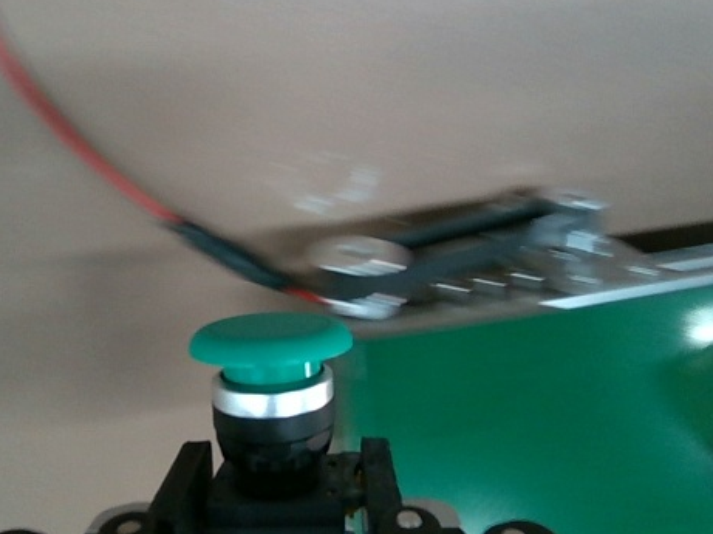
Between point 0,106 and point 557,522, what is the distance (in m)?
0.286

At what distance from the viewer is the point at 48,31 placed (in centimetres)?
20.8

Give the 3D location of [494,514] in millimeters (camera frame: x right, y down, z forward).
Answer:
(58, 105, 261)

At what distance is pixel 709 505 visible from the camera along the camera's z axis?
0.290m

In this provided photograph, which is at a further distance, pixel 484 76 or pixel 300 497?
pixel 484 76

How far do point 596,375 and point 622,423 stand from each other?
0.031 meters

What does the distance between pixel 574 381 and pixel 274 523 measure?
154 mm

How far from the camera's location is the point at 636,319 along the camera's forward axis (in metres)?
0.237

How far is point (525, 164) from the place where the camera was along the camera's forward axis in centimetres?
27.7

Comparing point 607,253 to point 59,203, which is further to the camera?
point 607,253

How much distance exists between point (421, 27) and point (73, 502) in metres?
0.274

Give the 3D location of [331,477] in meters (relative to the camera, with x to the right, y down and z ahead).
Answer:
(-0.006, 0.049, 0.141)

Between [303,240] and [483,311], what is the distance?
3.41 inches

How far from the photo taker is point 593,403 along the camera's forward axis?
0.249 m

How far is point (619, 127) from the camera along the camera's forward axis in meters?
0.281

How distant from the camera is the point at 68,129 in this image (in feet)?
0.730

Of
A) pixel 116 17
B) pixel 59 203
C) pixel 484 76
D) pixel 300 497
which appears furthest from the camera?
pixel 484 76

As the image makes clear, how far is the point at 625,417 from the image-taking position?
0.841 feet

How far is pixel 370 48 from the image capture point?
23.9cm

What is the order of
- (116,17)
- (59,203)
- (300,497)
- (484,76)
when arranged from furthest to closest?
(484,76) → (59,203) → (116,17) → (300,497)

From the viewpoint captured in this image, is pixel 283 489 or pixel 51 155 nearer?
pixel 283 489

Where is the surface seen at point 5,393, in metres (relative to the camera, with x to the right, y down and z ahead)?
(-0.156, 0.056, 0.259)

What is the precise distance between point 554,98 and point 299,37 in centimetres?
11.7
